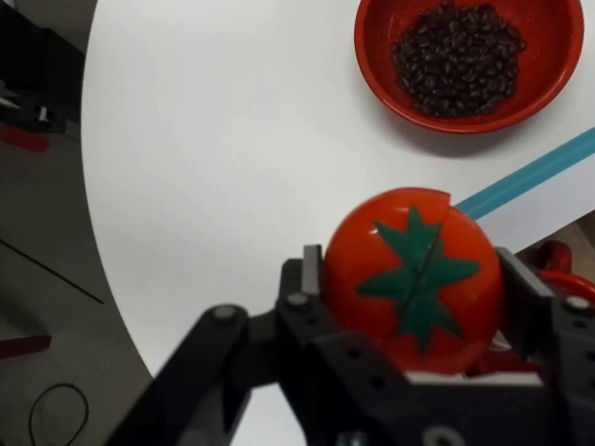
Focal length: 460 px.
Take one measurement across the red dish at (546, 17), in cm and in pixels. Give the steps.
Real size ≈ 15.3 cm
Edges: (359, 63), (577, 63)
Size in the image = 577 − 359 = 218 px
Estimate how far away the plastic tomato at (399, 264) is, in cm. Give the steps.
Real size ≈ 6.2 cm
Edges: (350, 213), (484, 353)
Size in the image = √((484 − 350)² + (353 − 213)²) = 194 px
Distance from the camera = focal length × real size / size in the image = 460 × 6.2 / 194 = 14.7 cm
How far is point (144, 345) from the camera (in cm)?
40.0
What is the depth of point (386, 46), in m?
0.394
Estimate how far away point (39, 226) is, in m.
1.212
